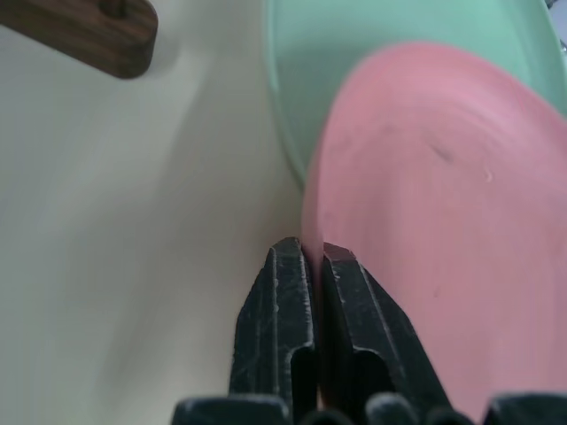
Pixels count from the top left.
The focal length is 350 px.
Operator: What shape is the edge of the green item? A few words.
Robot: Curved, like a circle's edge
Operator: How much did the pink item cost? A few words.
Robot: Can't tell from the photo
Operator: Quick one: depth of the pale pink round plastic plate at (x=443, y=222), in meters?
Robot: roughly 0.144 m
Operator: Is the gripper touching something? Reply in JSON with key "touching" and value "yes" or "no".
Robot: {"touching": "yes"}
